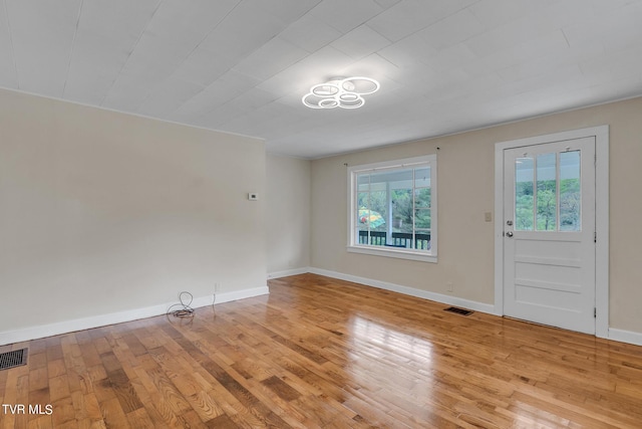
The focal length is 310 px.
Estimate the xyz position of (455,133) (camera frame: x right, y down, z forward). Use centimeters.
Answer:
(194, -117, 440)

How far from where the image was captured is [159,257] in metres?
3.93

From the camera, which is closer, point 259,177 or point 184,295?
point 184,295

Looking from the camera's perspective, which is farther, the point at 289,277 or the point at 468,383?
the point at 289,277

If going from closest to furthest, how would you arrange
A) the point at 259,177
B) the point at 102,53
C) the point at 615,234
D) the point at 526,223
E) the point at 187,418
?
the point at 187,418 < the point at 102,53 < the point at 615,234 < the point at 526,223 < the point at 259,177

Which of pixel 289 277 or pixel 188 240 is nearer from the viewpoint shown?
pixel 188 240

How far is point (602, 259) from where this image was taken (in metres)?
3.25

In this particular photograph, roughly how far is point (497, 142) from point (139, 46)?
4.04 meters

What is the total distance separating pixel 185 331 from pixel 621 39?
449 cm

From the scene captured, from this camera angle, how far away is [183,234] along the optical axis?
4133 mm

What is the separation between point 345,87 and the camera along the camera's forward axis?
2.78m

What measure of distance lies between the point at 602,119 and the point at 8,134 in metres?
6.10

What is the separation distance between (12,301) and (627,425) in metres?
5.09

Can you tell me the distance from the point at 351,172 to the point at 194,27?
13.9 feet

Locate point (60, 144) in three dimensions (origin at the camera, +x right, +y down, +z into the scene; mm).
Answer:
(-2800, -755, 3295)

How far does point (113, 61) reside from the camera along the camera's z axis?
2441 millimetres

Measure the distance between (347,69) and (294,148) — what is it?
3.15 m

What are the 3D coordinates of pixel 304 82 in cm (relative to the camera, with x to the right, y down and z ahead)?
(-15, -119, 277)

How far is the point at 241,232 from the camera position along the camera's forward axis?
4.75m

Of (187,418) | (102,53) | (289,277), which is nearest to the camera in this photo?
(187,418)

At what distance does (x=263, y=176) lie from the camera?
5.00 metres

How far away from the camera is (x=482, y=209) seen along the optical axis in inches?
164

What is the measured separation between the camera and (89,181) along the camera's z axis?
3.46 m
